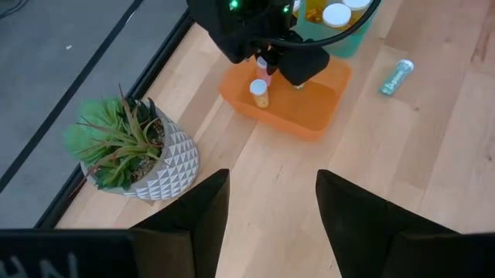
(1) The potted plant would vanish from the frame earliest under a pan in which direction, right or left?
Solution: Right.
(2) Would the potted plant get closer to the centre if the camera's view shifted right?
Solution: No.
